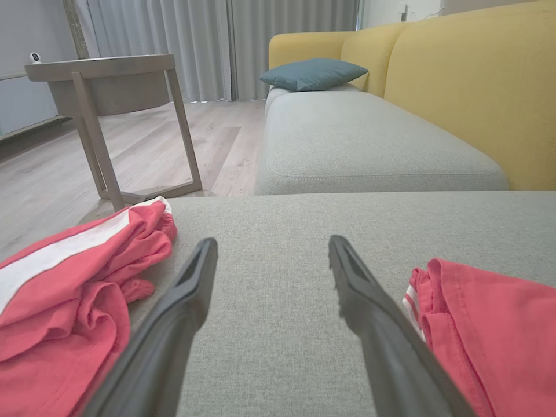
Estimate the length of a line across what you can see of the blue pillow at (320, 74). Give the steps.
Real size ~ 64.8 cm
Edges: (260, 77), (367, 72)
Size in pixels = sqrt((367 - 260)**2 + (77 - 72)**2) = 107 px
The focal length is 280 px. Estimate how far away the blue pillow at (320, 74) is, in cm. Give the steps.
Depth = focal length * real size / size in pixels = 280 * 64.8 / 107 = 169.6 cm
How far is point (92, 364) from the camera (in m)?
0.195
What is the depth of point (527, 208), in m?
0.370
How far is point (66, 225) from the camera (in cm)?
111.3
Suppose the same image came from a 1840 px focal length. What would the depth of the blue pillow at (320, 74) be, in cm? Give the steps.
Depth = focal length * real size / size in pixels = 1840 * 64.8 / 107 = 1114.3 cm
